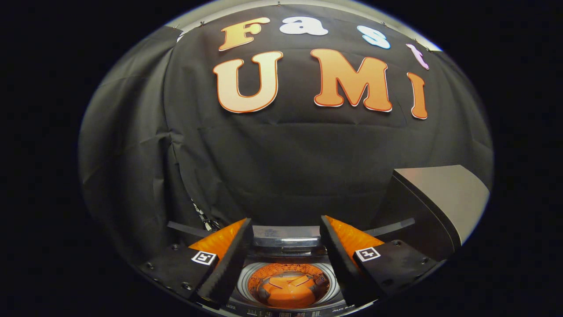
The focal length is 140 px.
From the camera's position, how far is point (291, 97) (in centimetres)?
51.8

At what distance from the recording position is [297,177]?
0.664 meters

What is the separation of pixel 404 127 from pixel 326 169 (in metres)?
0.485

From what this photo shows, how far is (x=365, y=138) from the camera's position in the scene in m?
0.557

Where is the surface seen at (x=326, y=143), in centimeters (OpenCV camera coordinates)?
(17.2, -10.1, 58.5)

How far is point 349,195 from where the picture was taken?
0.675m

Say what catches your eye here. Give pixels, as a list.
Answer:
- washing machine (288, 268)

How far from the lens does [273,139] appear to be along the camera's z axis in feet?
1.982

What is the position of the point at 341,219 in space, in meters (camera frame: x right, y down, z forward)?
(0.332, 0.377, 0.747)

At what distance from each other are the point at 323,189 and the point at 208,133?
0.648m

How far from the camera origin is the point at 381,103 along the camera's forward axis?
18.80 inches

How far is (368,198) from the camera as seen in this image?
67.5 centimetres

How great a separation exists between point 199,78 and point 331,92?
25.48 inches

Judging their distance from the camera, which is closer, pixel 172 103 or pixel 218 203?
pixel 172 103

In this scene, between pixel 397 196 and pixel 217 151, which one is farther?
pixel 217 151

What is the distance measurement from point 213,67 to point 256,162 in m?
0.601

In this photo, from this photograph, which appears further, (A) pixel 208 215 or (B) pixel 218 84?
(A) pixel 208 215

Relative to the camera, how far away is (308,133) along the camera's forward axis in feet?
1.891
